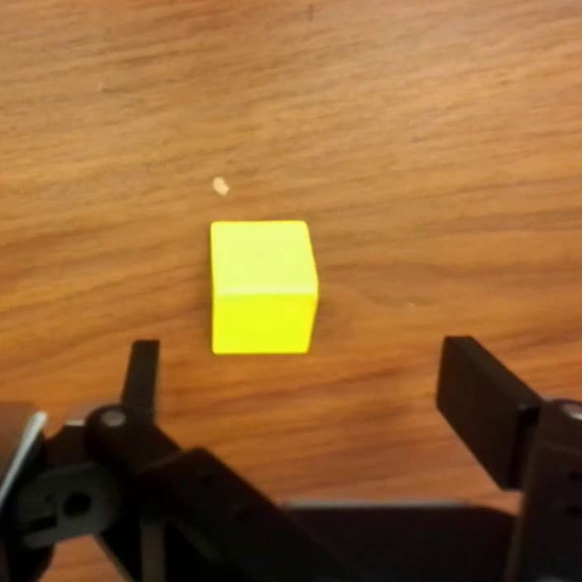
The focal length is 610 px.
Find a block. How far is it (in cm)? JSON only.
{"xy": [265, 278], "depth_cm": 17.2}
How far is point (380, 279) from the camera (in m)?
0.196
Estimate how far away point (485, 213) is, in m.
0.194
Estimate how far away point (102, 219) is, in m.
0.196
